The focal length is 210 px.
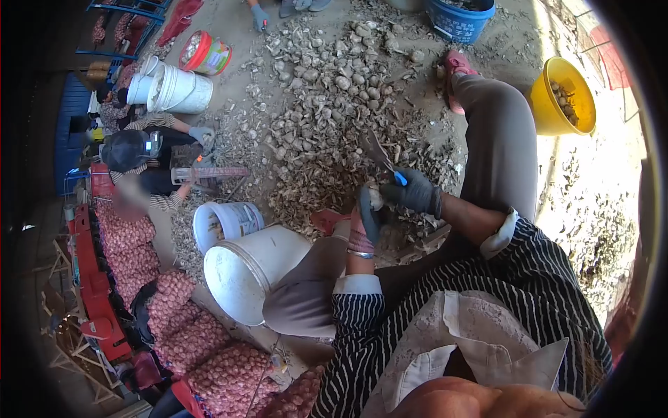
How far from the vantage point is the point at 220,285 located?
0.717 m

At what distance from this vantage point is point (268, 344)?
3.719 feet

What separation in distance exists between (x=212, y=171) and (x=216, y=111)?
49.3 centimetres

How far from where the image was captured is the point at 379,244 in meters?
0.772

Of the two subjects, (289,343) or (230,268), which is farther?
(289,343)

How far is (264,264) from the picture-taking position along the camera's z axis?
0.605 m

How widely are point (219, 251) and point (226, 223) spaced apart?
0.365 ft

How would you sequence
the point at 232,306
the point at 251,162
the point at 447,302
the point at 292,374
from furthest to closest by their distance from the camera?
the point at 292,374, the point at 251,162, the point at 232,306, the point at 447,302

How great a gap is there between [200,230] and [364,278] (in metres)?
0.767

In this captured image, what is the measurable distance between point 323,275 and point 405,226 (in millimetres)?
361

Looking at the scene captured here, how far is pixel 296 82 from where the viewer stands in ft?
2.544

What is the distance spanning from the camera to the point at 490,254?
290mm

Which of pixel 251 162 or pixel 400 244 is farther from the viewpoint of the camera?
pixel 251 162

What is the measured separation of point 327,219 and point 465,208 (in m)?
0.498

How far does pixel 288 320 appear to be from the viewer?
0.466 metres

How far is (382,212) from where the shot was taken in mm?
471

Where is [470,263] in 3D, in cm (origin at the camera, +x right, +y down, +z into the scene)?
(26.9, 10.9, 33.4)

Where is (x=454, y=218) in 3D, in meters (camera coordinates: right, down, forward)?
(0.226, 0.020, 0.342)

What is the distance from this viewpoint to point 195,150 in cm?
111.2

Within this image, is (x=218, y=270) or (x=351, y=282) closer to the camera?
(x=351, y=282)

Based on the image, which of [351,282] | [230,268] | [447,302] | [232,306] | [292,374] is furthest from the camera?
[292,374]

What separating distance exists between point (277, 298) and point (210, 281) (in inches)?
14.40

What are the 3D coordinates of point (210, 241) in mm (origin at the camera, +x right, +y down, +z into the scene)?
(-565, 162, 887)
